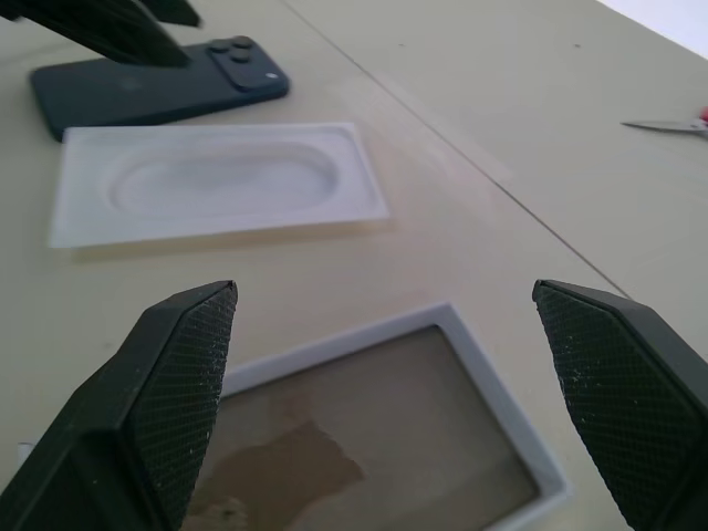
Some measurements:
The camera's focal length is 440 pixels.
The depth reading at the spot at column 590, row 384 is 79mm.
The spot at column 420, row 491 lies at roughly 169mm from the camera.
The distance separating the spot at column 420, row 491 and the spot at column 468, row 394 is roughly 49mm.
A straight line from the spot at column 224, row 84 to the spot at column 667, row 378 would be 325mm long.
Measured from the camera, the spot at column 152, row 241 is 227mm away.
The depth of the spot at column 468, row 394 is 197mm.
